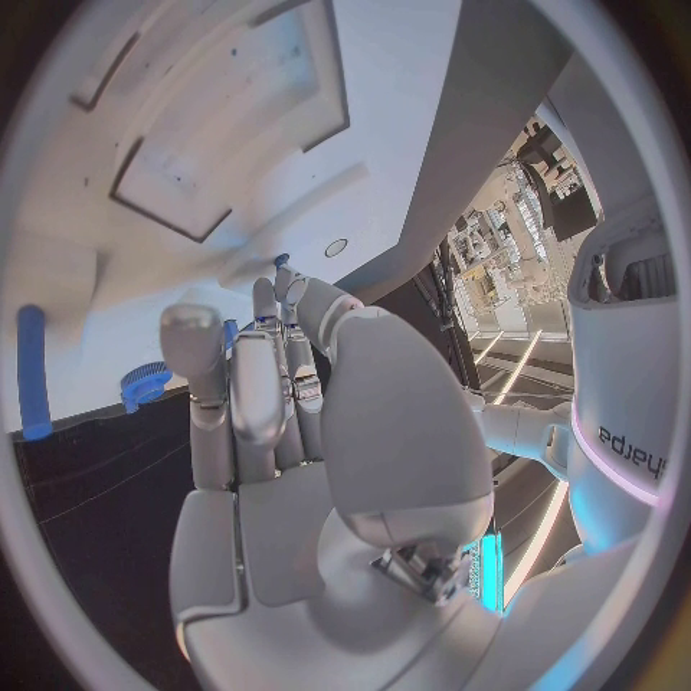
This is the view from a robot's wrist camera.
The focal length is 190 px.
camera depth of the point at 396,200 (cm): 14.5
farther from camera (the point at 262,206 vs the point at 457,213): point at 457,213
the point at 262,206–the point at 396,200 distance (cm): 11.6
straight-line distance the point at 277,199 to the point at 291,233 (cm): 2.9
depth to the point at 288,169 (cm): 7.3
